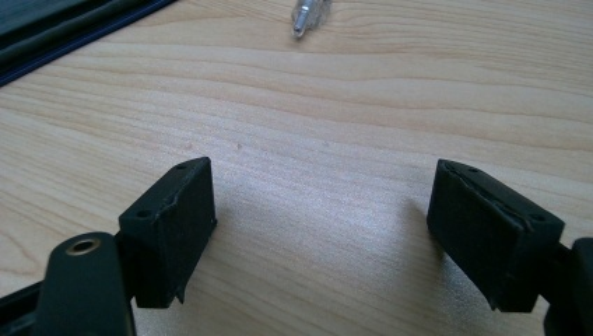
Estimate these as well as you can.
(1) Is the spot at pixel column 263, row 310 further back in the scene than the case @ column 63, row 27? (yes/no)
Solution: no
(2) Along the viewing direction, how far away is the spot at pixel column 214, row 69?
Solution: From the lens, the spot at pixel column 214, row 69 is about 5.4 inches away.
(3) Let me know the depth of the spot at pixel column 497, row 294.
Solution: The range from the camera to the spot at pixel column 497, row 294 is 2.6 inches.
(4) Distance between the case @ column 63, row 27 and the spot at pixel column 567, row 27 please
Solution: Going straight from the case @ column 63, row 27 to the spot at pixel column 567, row 27 covers 9.6 inches.
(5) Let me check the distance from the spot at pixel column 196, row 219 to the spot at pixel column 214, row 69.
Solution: The distance from the spot at pixel column 196, row 219 to the spot at pixel column 214, row 69 is 3.2 inches.
